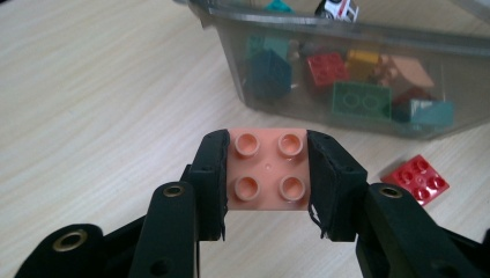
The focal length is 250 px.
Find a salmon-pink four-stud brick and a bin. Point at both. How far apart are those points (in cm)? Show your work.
Salmon-pink four-stud brick: at (267, 170), depth ≈ 9.8 cm
Bin: at (357, 35), depth ≈ 11.0 cm
Difference in the image plane ≈ 7.1 cm
Depth difference = 11.0 - 9.8 = 1.2 cm
Total distance = √(difference in the image plane² + depth difference²) = √(7.1² + 1.2²) = 7.2 cm
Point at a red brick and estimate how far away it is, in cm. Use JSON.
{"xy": [416, 177], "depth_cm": 19.4}
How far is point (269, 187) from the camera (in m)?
0.096
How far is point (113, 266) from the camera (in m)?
0.059
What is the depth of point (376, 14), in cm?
28.0
